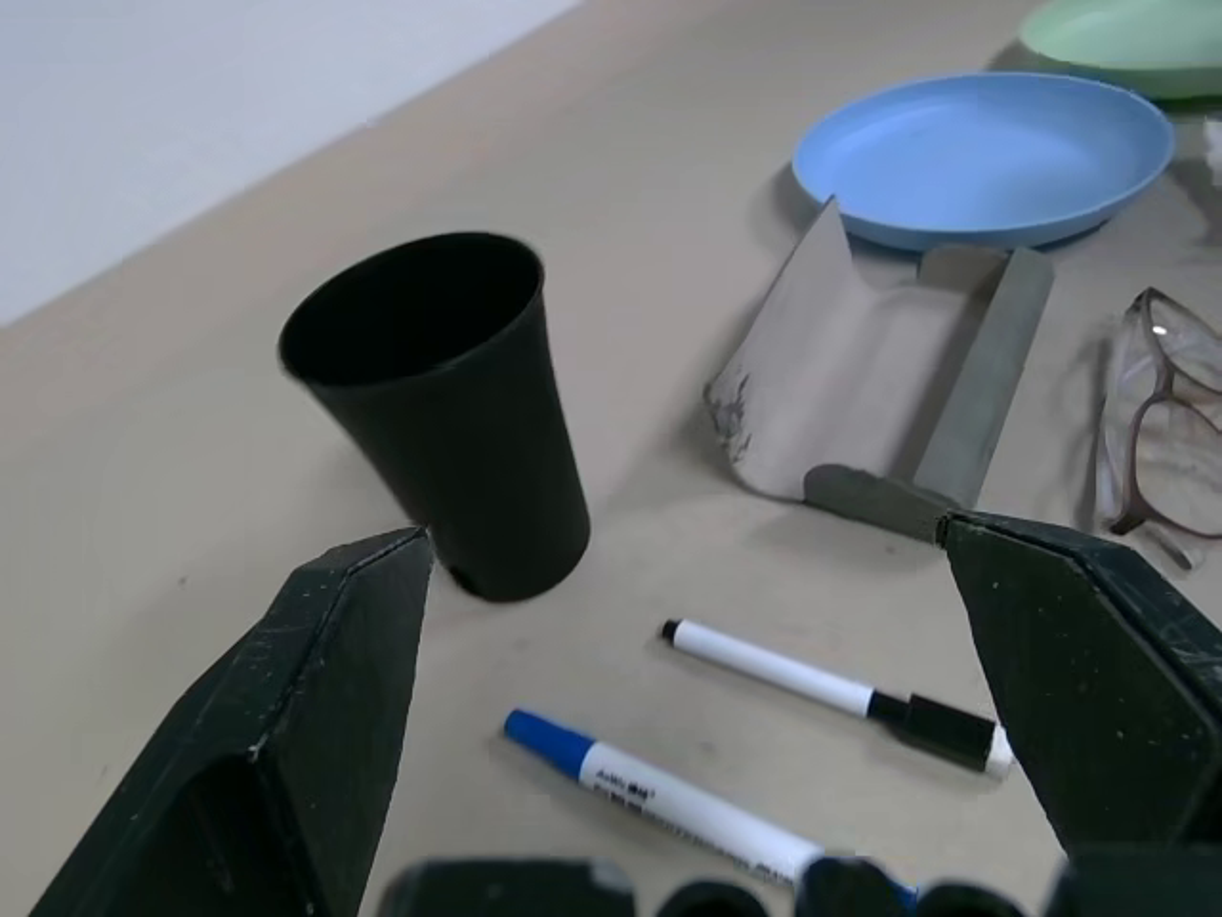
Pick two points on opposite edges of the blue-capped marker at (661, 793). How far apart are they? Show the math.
Physical size ≈ 1.3 cm
Edges: (650, 818), (671, 773)
Size in the image = √((671 - 650)² + (818 - 773)²) = 50 px
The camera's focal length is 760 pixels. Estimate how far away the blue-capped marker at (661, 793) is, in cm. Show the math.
Depth = focal length × physical size / size in the image = 760 × 1.3 / 50 = 19.8 cm
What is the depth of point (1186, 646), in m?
0.064
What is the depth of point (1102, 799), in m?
0.072
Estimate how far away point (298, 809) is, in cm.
6.3
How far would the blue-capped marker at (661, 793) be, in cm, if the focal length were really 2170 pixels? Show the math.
Depth = focal length × physical size / size in the image = 2170 × 1.3 / 50 = 56.4 cm
